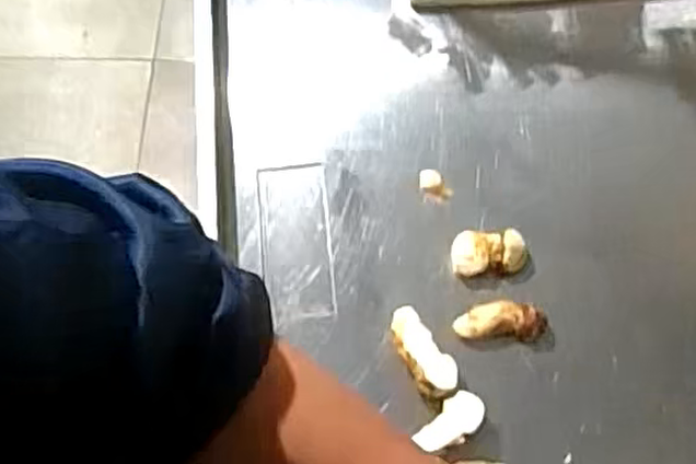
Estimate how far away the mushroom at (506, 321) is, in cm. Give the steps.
Edges: (453, 322), (548, 324)
Real size ~ 6.8 cm
Size in pixels = sqrt((548 - 453)**2 + (324 - 322)**2) = 95 px
Focal length ~ 730 px
Depth = focal length * real size / size in pixels = 730 * 6.8 / 95 = 52.3 cm
